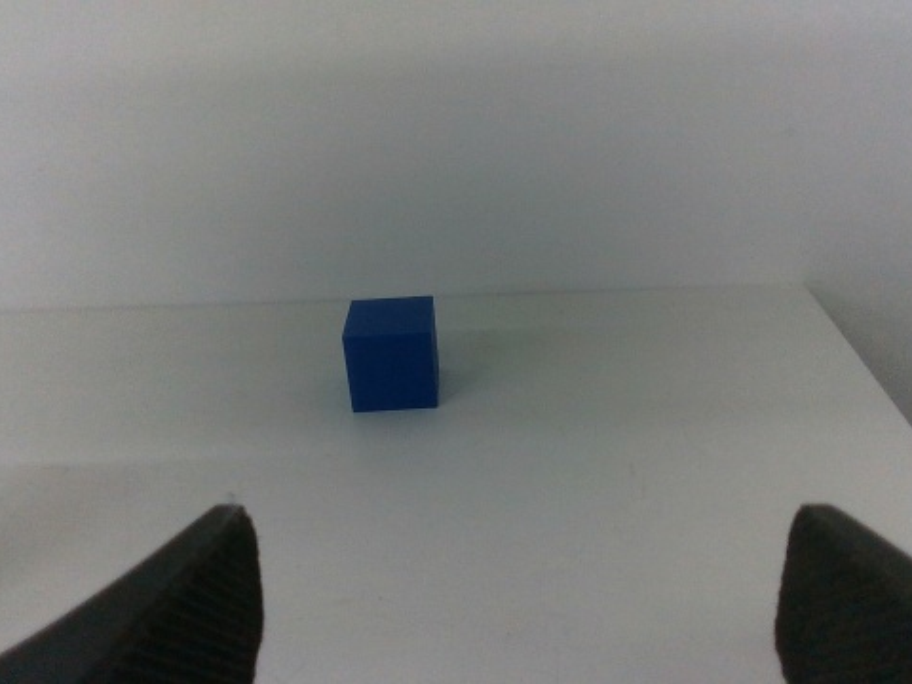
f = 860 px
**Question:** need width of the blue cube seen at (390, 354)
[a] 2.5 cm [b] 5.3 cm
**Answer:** b

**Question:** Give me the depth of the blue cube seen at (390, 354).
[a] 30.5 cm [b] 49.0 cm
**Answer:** b

